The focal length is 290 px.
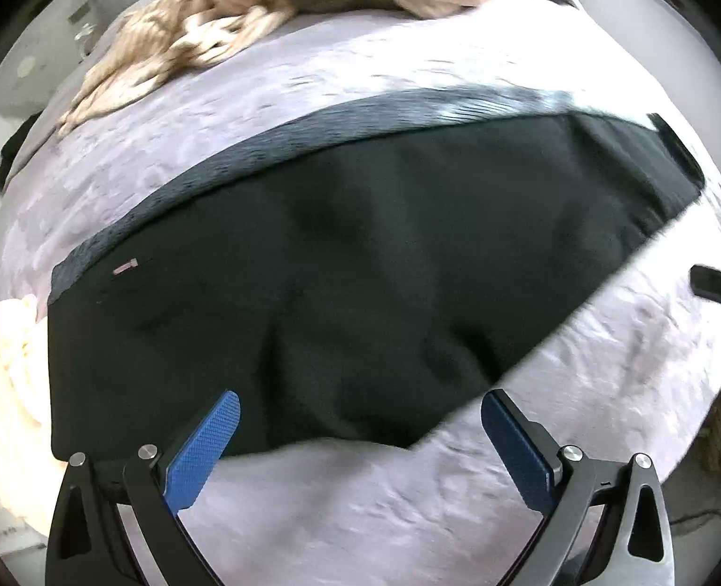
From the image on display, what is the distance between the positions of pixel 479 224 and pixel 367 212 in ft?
0.219

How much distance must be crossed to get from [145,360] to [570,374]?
263 millimetres

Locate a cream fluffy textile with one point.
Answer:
[8,362]

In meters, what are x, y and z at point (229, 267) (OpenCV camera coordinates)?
(-0.077, -0.016, 0.158)

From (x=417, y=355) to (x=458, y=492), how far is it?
0.281 ft

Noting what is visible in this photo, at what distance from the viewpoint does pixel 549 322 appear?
14.3 centimetres

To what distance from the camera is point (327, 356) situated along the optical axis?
0.467 ft

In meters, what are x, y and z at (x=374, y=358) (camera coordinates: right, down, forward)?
(0.007, 0.033, 0.142)

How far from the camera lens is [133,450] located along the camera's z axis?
128 mm

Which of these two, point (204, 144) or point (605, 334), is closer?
point (605, 334)

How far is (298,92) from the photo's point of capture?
200 mm

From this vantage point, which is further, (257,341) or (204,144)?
(204,144)

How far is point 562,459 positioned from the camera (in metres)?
0.059

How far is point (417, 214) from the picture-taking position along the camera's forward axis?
6.31 inches

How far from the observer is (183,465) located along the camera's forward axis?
6.1 centimetres

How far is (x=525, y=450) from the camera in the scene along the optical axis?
0.227 ft

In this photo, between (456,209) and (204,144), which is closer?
(456,209)

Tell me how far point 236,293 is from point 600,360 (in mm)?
228
